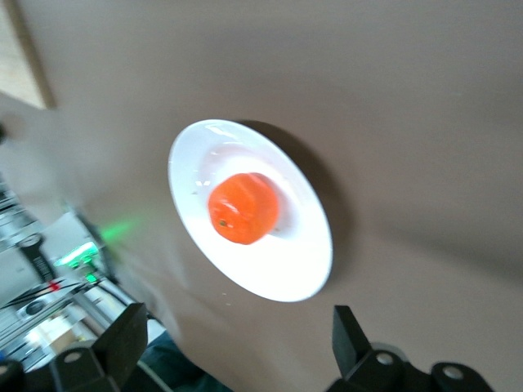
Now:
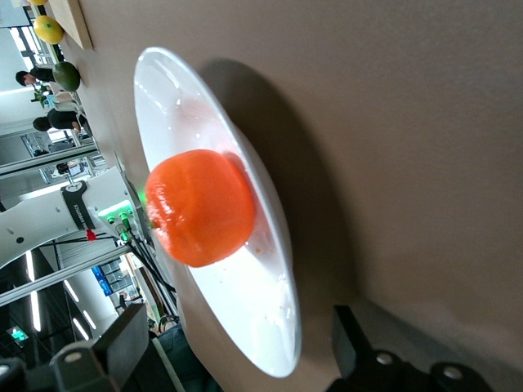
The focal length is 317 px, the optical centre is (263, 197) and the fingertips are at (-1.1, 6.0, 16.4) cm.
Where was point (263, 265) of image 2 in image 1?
[283, 237]
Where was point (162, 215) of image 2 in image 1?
[230, 215]
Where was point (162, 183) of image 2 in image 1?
[226, 196]
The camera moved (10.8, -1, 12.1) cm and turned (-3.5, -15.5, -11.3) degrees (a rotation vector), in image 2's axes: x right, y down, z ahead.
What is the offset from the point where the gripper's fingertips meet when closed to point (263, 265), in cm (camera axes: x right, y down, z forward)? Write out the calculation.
Match in image 1: (283, 237)
Lens distortion: small
Without the rotation = (283, 237) rotated by (3.5, 15.5, 11.3) degrees = (365, 231)
Disparity in x = 365 - 263 = 102 px
Pixels from centre = 365 - 263 = 102 px
Depth = (focal length * move right - pixels from centre * move ahead) / disparity = (317 * 10.8 - 102 * 12.1) / 102 = (3423.6 - 1234.2) / 102 = 2189.4 / 102 = 21.5 cm
Right of the camera = (x - centre x) * depth / focal length = (263 - 263) * 21.5 / 317 = 0.0 cm
Down from the camera = (y - centre y) * depth / focal length = (265 - 197) * 21.5 / 317 = 4.6 cm
From the fingertips = (right, down, depth) - fingertips = (0.0, 4.6, 21.5) - (-1.1, 6.0, 16.4) = (1.1, -1.4, 5.1) cm
Between the fingers? no
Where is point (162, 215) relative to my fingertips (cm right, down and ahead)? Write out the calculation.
Match in image 1: (230, 215)
Lens distortion: small
Without the rotation = (230, 215) rotated by (3.5, 15.5, 11.3) degrees = (315, 197)
Disparity in x = 315 - 162 = 153 px
Pixels from centre = 315 - 263 = 52 px
Depth = (focal length * move right - pixels from centre * move ahead) / disparity = (317 * 10.8 - 52 * 12.1) / 153 = (3423.6 - 629.2) / 153 = 2794.4 / 153 = 18.3 cm
Right of the camera = (x - centre x) * depth / focal length = (162 - 263) * 18.3 / 317 = -5.8 cm
Down from the camera = (y - centre y) * depth / focal length = (215 - 197) * 18.3 / 317 = 1.0 cm
From the fingertips = (right, down, depth) - fingertips = (-5.8, 1.0, 18.3) - (-1.1, 6.0, 16.4) = (-4.7, -5.0, 1.9) cm
Between the fingers? no
